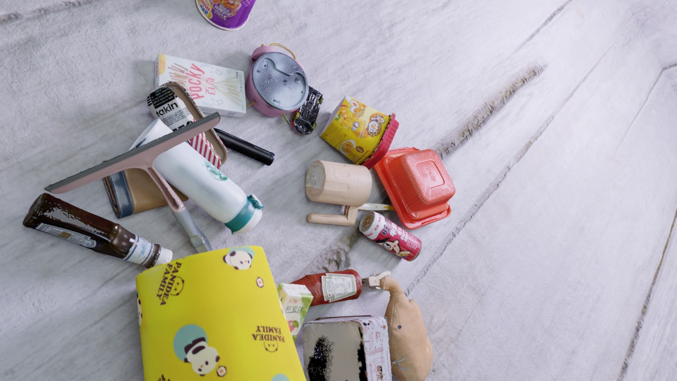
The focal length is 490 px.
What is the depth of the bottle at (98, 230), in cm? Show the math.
Endpoints: (30, 207), (172, 258)
Real size ≈ 21.3 cm
Size in the image = sqrt((172 - 30)^2 + (258 - 207)^2) = 151 px
Depth = focal length * real size / size in the image = 490 * 21.3 / 151 = 69.1 cm
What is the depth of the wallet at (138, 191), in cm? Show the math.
Endpoints: (109, 199), (155, 184)
Real size ≈ 7.7 cm
Size in the image = sqrt((155 - 109)^2 + (199 - 184)^2) = 48 px
Depth = focal length * real size / size in the image = 490 * 7.7 / 48 = 78.6 cm
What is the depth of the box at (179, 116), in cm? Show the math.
Endpoints: (158, 86), (219, 168)
Real size ≈ 16.9 cm
Size in the image = sqrt((219 - 158)^2 + (168 - 86)^2) = 102 px
Depth = focal length * real size / size in the image = 490 * 16.9 / 102 = 81.2 cm
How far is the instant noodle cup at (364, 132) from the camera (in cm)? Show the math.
Endpoints: (331, 114), (390, 146)
Real size ≈ 13.6 cm
Size in the image = sqrt((390 - 331)^2 + (146 - 114)^2) = 67 px
Depth = focal length * real size / size in the image = 490 * 13.6 / 67 = 99.5 cm
